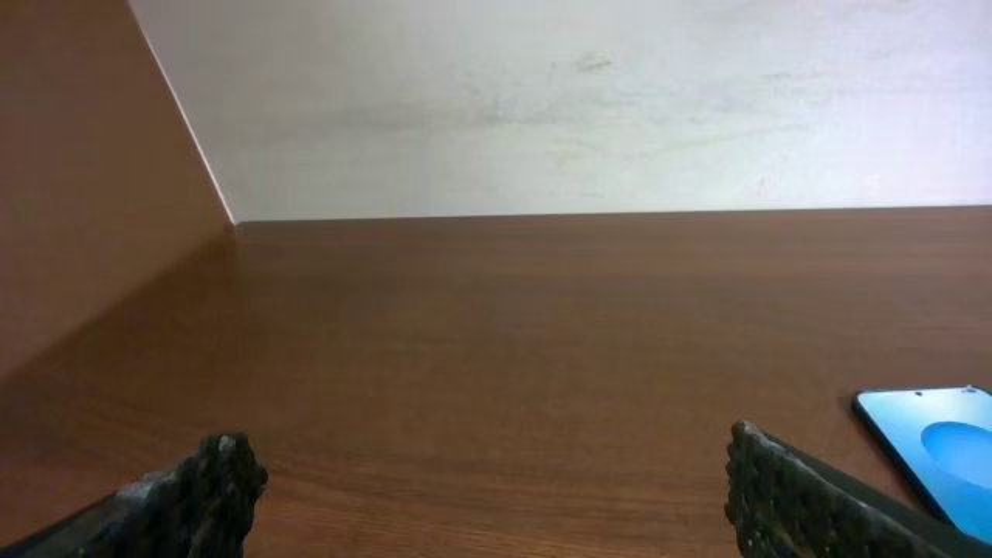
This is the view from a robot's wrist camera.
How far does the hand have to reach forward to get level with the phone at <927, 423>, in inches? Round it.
Approximately 6 in

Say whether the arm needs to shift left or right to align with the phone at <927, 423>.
Right

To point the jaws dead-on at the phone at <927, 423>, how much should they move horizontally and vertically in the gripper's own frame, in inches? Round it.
Right by 10 in / down by 5 in

